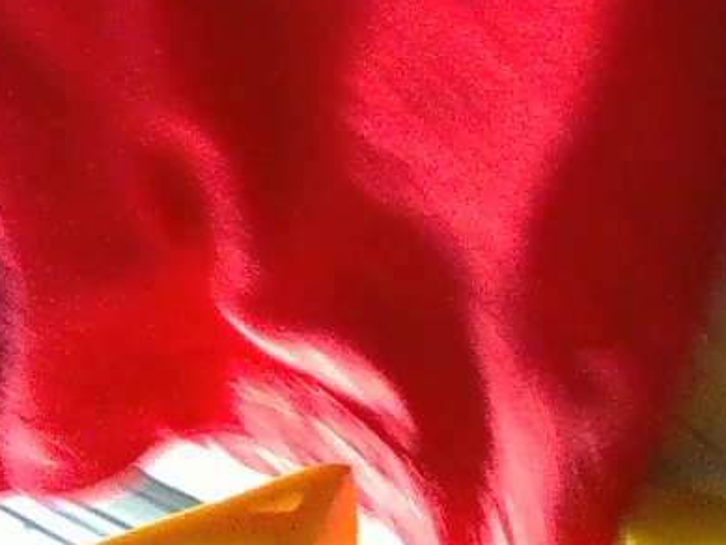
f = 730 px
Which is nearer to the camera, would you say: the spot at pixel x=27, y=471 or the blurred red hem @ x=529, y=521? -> The blurred red hem @ x=529, y=521
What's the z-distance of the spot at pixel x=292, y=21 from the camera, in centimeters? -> 6.6 cm
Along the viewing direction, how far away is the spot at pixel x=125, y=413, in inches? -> 4.3 in
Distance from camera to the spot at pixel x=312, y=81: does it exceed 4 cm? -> Yes
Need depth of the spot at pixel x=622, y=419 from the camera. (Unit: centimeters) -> 7.4 cm
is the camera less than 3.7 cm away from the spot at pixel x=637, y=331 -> No
